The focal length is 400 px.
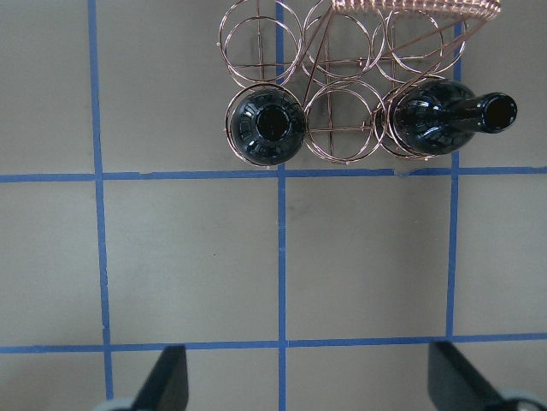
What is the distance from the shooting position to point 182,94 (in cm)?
51.8

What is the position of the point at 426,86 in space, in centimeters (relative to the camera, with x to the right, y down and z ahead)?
(14.0, -11.0, 37.5)

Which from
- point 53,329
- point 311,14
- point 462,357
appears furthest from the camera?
point 53,329

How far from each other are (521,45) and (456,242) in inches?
10.89

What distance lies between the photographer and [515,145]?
21.13 inches

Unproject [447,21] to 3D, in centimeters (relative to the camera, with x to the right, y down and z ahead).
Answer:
(22.2, -23.8, 51.8)

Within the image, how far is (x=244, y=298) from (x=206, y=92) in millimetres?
283

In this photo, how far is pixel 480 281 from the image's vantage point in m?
0.554

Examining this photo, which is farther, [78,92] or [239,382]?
[239,382]

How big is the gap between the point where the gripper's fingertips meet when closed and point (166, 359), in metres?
0.057

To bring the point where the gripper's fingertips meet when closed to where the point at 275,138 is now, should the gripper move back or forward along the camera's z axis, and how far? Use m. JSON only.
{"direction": "forward", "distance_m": 0.119}

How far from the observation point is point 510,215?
54.6 centimetres

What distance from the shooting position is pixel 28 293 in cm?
53.9

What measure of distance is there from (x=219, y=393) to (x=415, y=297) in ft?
1.014

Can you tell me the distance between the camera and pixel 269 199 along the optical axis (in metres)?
0.535

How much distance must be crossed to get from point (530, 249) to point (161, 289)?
51.8 centimetres

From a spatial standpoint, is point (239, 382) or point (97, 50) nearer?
point (97, 50)

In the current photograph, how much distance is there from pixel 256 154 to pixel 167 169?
8.08 inches

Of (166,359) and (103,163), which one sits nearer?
(166,359)

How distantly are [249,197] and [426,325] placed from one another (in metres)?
0.309

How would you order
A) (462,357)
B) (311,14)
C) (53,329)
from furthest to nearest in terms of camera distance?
(53,329) → (311,14) → (462,357)

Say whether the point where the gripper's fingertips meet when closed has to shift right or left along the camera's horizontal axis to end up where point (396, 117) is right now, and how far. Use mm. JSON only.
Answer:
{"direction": "right", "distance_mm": 111}

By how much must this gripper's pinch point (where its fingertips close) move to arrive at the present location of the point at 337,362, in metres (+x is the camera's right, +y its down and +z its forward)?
(0.072, 0.166, 0.400)

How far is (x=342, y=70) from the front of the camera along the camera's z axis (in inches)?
20.60

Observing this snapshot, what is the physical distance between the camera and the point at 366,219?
0.541 metres

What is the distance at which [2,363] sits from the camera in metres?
0.548

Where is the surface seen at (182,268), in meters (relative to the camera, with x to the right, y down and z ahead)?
(-0.132, 0.090, 0.541)
